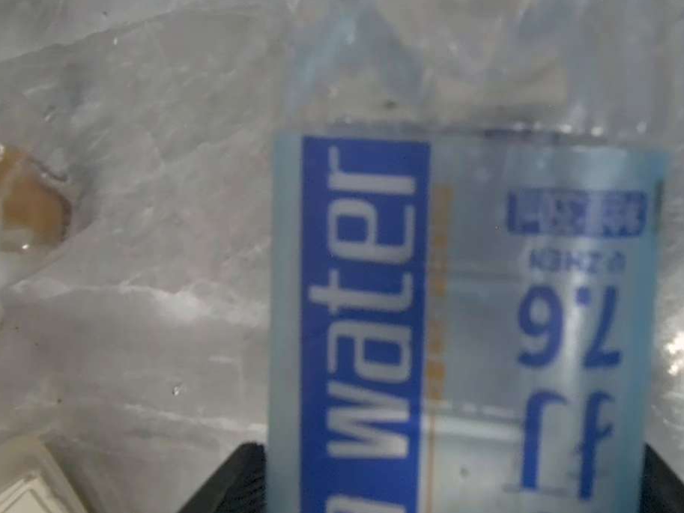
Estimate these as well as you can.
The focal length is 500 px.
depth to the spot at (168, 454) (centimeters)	15.8
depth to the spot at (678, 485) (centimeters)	7.0
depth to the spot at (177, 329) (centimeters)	14.8
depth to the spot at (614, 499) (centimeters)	6.8
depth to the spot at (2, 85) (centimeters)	15.3
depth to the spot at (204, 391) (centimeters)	14.9
